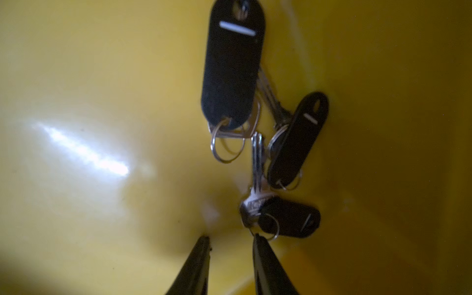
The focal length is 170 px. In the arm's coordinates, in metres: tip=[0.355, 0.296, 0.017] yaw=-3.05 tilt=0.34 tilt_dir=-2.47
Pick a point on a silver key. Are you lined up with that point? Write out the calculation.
Silver key: at (261, 193)
Spot straight below the gripper: (229, 236)
Error right in the picture ≈ 0.017 m
Error up in the picture ≈ 0.027 m
Picture right, in the arm's axes = (cos(yaw), sin(yaw)) = (cos(-3.05), sin(-3.05)) = (-0.996, -0.091)
Picture up, in the arm's axes = (-sin(yaw), cos(yaw)) = (0.091, -0.996)
Move = error right × picture right + error up × picture up = 0.017 × (-0.996, -0.091) + 0.027 × (0.091, -0.996) = (-0.014, -0.028) m
Goal = tip + move = (0.355, 0.296) + (-0.014, -0.028) = (0.341, 0.268) m
Length of the move = √((-0.014)² + (-0.028)²) = 0.031 m
Lined up (within 0.02 m)? 0.031 ≥ 0.02, so no
